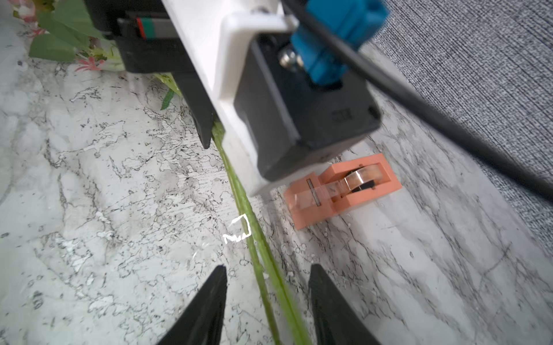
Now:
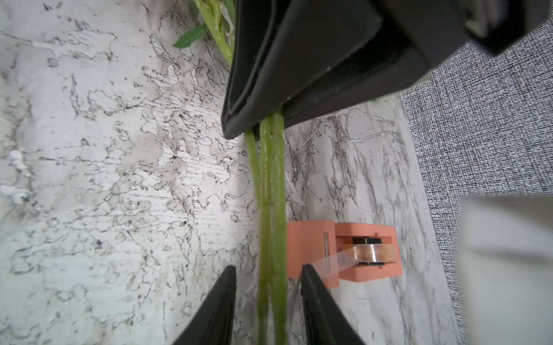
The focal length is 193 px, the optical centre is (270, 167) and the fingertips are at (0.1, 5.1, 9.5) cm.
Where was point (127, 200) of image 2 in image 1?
[168, 216]
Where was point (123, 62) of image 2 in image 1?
[134, 134]
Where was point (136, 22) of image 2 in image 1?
[132, 105]
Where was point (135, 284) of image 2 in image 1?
[191, 265]
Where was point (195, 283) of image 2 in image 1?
[232, 254]
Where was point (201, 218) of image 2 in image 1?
[220, 211]
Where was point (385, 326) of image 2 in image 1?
[423, 243]
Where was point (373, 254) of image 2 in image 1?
[360, 179]
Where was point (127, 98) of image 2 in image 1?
[144, 155]
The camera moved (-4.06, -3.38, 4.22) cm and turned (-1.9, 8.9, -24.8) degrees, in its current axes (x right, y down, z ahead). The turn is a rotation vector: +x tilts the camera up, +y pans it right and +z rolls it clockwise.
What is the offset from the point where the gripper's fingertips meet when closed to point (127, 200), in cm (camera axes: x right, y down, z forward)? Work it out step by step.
Match in image 1: (168, 216)
Lens distortion: small
Corrected for the turn = (168, 216) rotated by (1.9, -8.9, 24.8) degrees = (116, 155)
Shift in y = 155 - 200 = -45 px
Pixels from centre = 155 - 167 = -12 px
Depth = (focal length * move down - pixels from centre * move ahead) / shift = (193 * (-3.38) - (-12) * 4.22) / (-45) = (-652.34 - (-50.64)) / (-45) = -601.7 / (-45) = 13.4 cm
Right of the camera: about -9.9 cm
Down from the camera: about 2.1 cm
Offset = (right, down, depth) - fingertips = (-9.9, 2.1, 13.4) - (0.1, 5.1, 9.5) = (-10.0, -3.0, 3.9) cm
Would the fingertips close on that exact spot? no
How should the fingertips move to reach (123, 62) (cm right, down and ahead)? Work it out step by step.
Match in image 1: (134, 134)
Lens distortion: small
Corrected for the turn = (134, 134) rotated by (1.9, -8.9, 24.8) degrees = (115, 54)
Shift in x = 115 - 123 = -8 px, too small to triangulate
Depth: about 15.0 cm
Right of the camera: about -11.4 cm
Down from the camera: about -7.7 cm
Offset = (right, down, depth) - fingertips = (-11.4, -7.7, 15.0) - (0.1, 5.1, 9.5) = (-11.5, -12.8, 5.5) cm
Would the fingertips close on that exact spot? no
